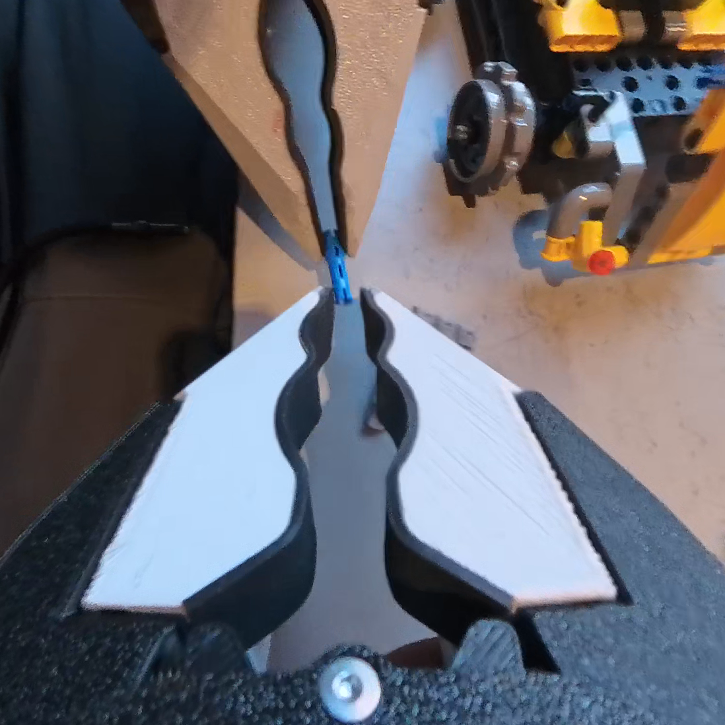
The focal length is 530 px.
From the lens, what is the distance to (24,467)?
0.220m

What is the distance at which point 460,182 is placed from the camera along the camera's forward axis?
191 mm

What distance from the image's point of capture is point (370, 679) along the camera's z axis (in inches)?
2.13

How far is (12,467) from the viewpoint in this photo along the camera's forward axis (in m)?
0.219

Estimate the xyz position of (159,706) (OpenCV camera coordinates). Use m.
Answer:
(-0.019, 0.032, 0.051)

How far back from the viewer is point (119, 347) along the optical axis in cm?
24.0

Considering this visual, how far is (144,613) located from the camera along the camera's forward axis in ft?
0.206

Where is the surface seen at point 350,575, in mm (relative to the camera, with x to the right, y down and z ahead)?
(-4, 62, 158)

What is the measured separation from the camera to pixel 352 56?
0.124 m

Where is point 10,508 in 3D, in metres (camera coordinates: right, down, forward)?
(-0.143, 0.059, 0.215)

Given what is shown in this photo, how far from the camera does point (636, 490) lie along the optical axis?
8.0 cm

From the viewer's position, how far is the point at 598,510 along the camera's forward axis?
0.076 m
